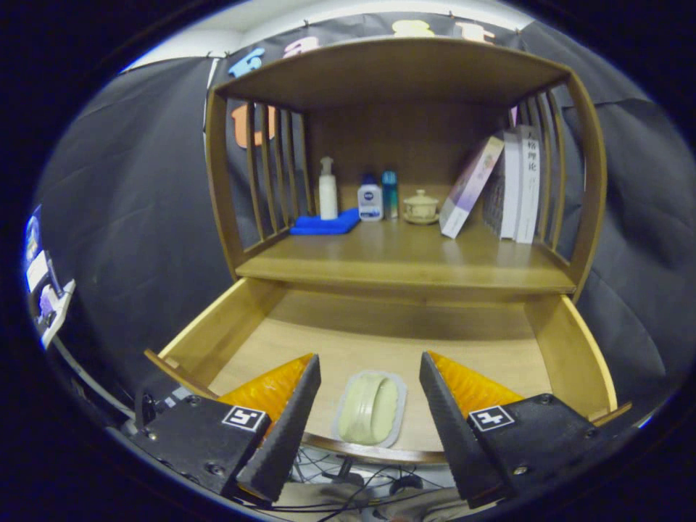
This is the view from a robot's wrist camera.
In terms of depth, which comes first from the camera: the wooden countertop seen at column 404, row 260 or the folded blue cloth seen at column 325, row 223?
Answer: The wooden countertop, by the look of it.
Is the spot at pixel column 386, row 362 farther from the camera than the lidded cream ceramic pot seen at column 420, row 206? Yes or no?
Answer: No.
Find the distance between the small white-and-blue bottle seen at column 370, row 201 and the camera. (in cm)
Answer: Maybe 55.3cm.
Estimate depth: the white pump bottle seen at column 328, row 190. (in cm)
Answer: Approximately 57.0cm.
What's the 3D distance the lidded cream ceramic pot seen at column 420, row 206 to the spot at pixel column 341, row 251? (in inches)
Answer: Roughly 8.6in.
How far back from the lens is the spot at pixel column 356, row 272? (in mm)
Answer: Looks like 326mm.
